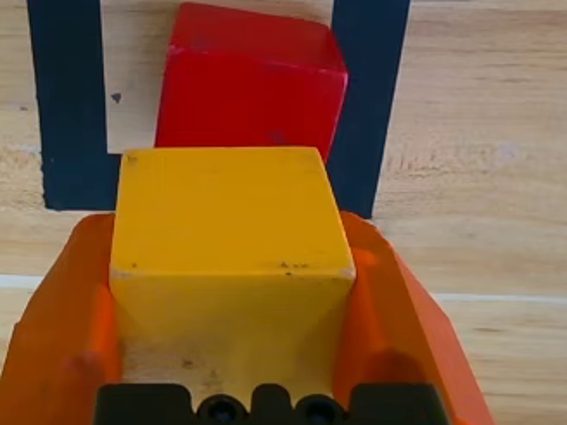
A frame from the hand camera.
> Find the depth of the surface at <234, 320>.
Looks like 12.4 cm.
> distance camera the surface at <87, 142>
I'd estimate 19.5 cm.
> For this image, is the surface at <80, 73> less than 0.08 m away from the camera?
nope
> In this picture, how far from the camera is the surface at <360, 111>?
Close to 19.7 cm.
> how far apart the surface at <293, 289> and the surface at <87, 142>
I get 10.2 cm.
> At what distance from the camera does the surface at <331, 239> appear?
That's 12.4 cm.
